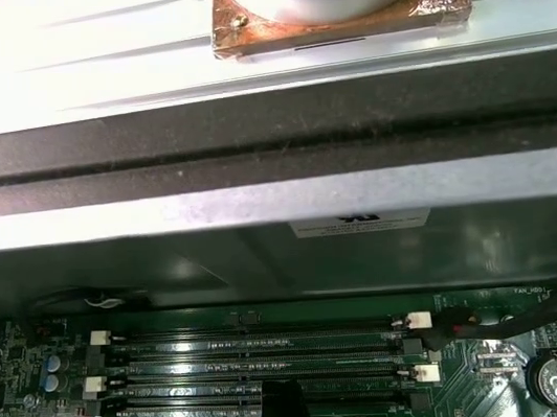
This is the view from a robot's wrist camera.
Q1. please estimate depth for pixel 537,35
A1. 236 millimeters

Q2. Is pixel 71,356 in excess of 440 millimeters from the lens? Write 1 for yes and 0 for no.
A2. 0

Q3. Could you estimate how far pixel 186,337 is from the camera?
A3. 191 millimeters

Q4. What is the depth value of pixel 128,304?
A4. 193 millimeters

Q5. How far from the camera would you say pixel 296,310 is?
A5. 189 millimeters

Q6. From this vantage point, how far off is pixel 72,283?
A6. 156 millimeters

Q7. What's the z-distance of pixel 531,24 from the camera?
A7. 238 millimeters

